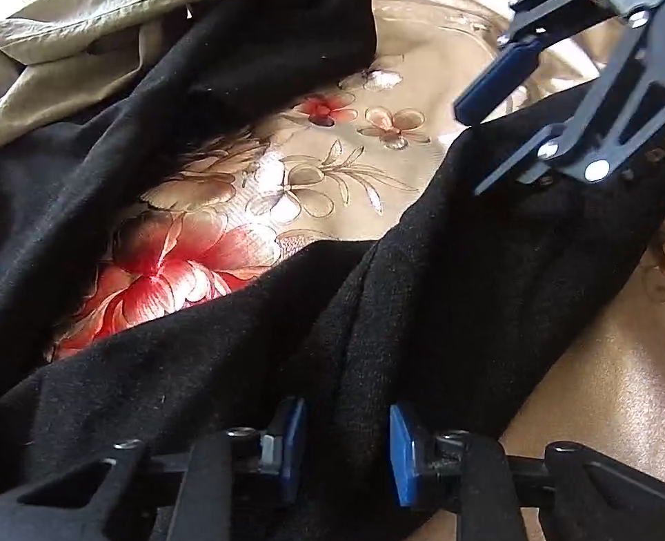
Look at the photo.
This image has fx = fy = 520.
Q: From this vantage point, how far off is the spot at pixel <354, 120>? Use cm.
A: ~29.2 cm
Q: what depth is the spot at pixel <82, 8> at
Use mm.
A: ~323 mm
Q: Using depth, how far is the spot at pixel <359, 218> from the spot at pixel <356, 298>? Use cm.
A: ~7.6 cm
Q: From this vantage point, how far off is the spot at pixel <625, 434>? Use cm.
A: ~17.0 cm
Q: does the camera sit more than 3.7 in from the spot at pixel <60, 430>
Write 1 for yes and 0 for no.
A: 1
